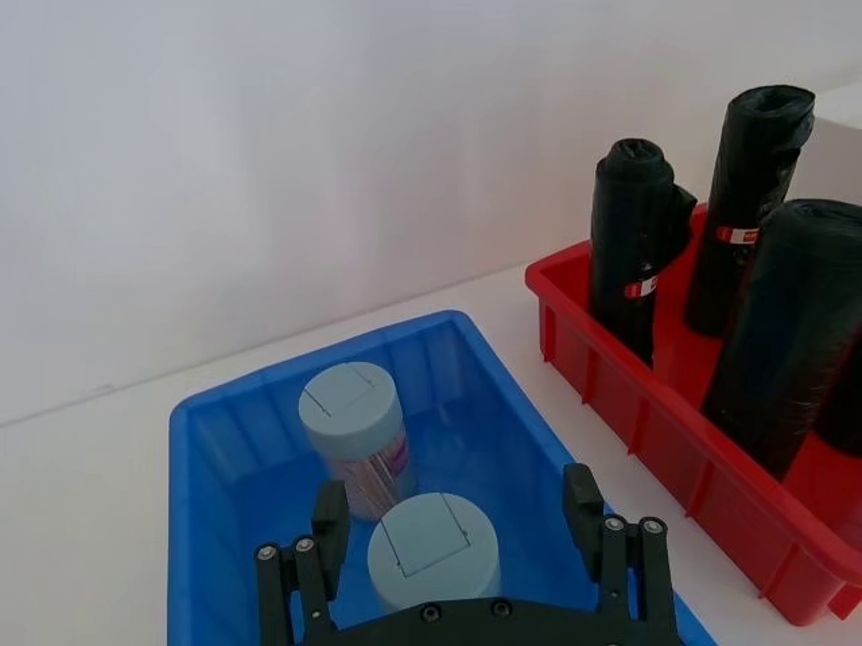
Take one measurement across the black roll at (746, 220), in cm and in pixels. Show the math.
Physical size ≈ 15.7 cm
Endpoints: (721, 335), (776, 86)
Apparent size = √((776 - 721)² + (335 - 86)²) = 255 px
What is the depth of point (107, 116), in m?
0.30
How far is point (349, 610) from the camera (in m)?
0.26
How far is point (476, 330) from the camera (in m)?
0.31
